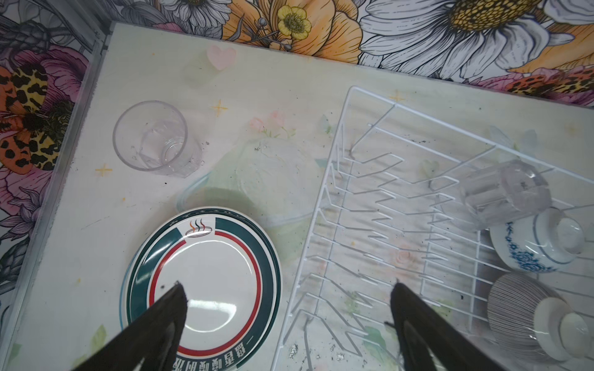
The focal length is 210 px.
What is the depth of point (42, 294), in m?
0.282
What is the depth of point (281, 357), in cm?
29.7
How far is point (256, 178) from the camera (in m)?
0.341
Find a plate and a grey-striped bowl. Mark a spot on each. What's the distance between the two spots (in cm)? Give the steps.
Plate: at (211, 250), depth ≈ 29.1 cm
Grey-striped bowl: at (516, 294), depth ≈ 29.2 cm
Offset across the image ≈ 43.2 cm
Depth offset = 29.2 - 29.1 = 0.1 cm
Total distance = sqrt(offset across the image^2 + depth offset^2) = sqrt(43.2^2 + 0.1^2) = 43.2 cm
